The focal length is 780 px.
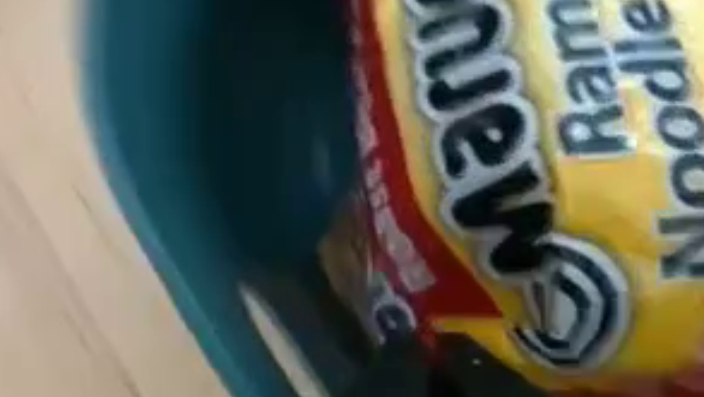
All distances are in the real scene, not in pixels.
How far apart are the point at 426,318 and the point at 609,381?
0.088ft

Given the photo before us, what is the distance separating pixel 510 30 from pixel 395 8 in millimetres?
18

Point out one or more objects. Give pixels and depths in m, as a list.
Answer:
- red-brown Maruchan packet [683,128]: 0.107 m

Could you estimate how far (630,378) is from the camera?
10.7cm

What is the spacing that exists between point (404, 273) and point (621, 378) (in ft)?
0.111

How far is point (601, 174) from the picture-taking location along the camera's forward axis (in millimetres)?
105

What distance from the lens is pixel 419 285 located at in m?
0.113

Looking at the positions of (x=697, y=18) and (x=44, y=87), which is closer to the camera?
(x=697, y=18)

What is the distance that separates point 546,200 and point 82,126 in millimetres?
162

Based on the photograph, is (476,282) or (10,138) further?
(10,138)

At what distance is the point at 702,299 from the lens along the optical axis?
10.5cm

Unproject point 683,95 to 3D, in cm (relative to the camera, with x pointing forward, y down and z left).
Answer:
(10.8, -1.4, -4.6)

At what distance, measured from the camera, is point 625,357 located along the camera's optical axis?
106 mm

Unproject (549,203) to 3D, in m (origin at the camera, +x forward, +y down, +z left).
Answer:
(0.106, 0.001, -0.027)

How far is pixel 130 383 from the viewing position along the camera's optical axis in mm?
220

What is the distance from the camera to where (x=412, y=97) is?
11.4cm

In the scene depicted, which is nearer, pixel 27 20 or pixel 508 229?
pixel 508 229

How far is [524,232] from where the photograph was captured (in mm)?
107
